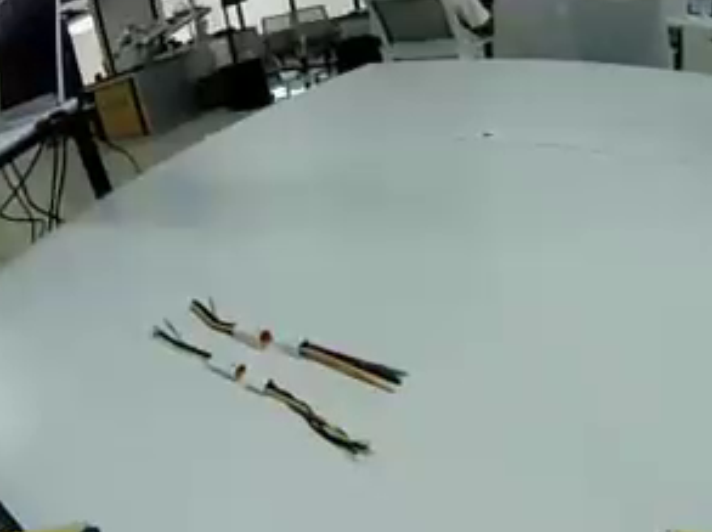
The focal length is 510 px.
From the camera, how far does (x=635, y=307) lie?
0.921 feet

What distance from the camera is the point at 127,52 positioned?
502.8cm

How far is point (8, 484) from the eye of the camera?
9.40 inches

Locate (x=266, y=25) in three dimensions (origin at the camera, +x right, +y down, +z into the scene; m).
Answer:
(-1.055, -2.857, 5.541)

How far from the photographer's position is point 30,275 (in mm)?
511

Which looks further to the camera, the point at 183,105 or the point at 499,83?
the point at 183,105

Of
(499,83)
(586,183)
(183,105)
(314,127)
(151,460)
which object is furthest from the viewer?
(183,105)

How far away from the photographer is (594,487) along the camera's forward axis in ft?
0.611

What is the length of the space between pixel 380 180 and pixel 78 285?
32.0 cm

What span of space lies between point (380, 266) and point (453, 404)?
0.148 meters

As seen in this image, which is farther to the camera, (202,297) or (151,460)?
(202,297)

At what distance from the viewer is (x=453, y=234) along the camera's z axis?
395mm

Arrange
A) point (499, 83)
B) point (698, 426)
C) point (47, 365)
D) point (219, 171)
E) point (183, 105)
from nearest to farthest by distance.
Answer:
point (698, 426), point (47, 365), point (219, 171), point (499, 83), point (183, 105)

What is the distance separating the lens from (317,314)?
335mm

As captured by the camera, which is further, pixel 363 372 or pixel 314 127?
pixel 314 127

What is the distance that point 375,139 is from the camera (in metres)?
0.650

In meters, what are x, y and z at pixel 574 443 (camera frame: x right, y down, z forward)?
(0.100, 0.079, 0.208)

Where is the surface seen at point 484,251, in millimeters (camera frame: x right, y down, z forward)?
(93, -11, 364)

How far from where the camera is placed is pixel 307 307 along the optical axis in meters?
0.343

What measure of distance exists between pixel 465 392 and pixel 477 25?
7.730ft

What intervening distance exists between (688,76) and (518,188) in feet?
2.406

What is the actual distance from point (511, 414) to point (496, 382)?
2.4 centimetres

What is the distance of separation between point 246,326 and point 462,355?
146 millimetres
